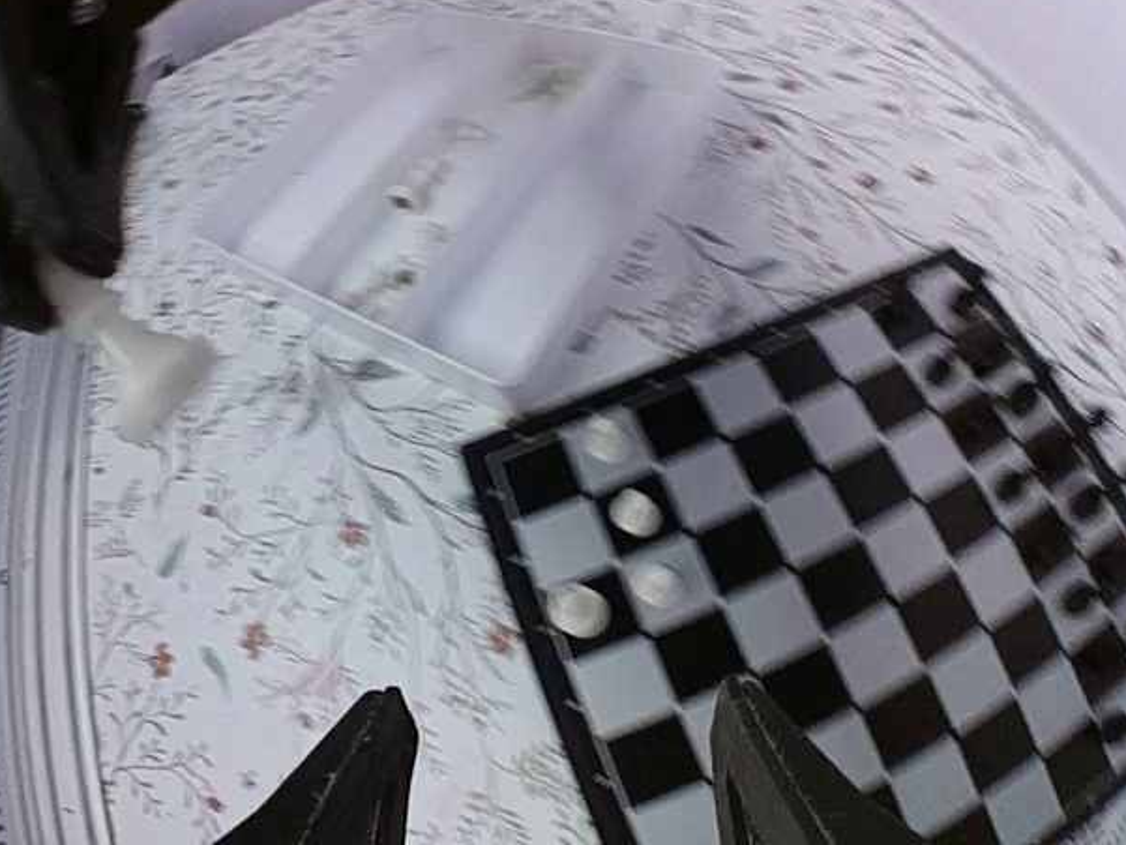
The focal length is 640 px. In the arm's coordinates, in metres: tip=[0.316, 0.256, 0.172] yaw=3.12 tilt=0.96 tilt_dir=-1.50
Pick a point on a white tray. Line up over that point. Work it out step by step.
White tray: pixel (566, 160)
Spot straight below the gripper: (612, 717)
Offset right in the image ≈ -0.010 m
Offset up in the image ≈ 0.313 m
Image right, in the arm's axes = (cos(yaw), sin(yaw)) = (cos(3.12), sin(3.12)) = (-1.000, 0.022)
Image up, in the arm's axes = (-sin(yaw), cos(yaw)) = (-0.022, -1.000)
Move = offset right * image right + offset up * image up = -0.010 * (-1.000, 0.022) + 0.313 * (-0.022, -1.000) = (0.003, -0.313) m
Goal = tip + move = (0.316, 0.256) + (0.003, -0.313) = (0.319, -0.057) m
Distance to move = sqrt(0.003^2 + (-0.313)^2) = 0.313 m
Lined up before moving (within 0.02 m)? 0.313 >= 0.02, so no
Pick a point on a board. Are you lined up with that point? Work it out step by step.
Board: pixel (898, 534)
Spot straight below the gripper: (612, 717)
Offset right in the image ≈ 0.122 m
Offset up in the image ≈ 0.060 m
Image right, in the arm's axes = (cos(yaw), sin(yaw)) = (cos(3.12), sin(3.12)) = (-1.000, 0.022)
Image up, in the arm's axes = (-sin(yaw), cos(yaw)) = (-0.022, -1.000)
Move = offset right * image right + offset up * image up = 0.122 * (-1.000, 0.022) + 0.060 * (-0.022, -1.000) = (-0.123, -0.057) m
Goal = tip + move = (0.316, 0.256) + (-0.123, -0.057) = (0.193, 0.199) m
Distance to move = sqrt((-0.123)^2 + (-0.057)^2) = 0.136 m
Lined up (within 0.02 m)? 0.136 >= 0.02, so no
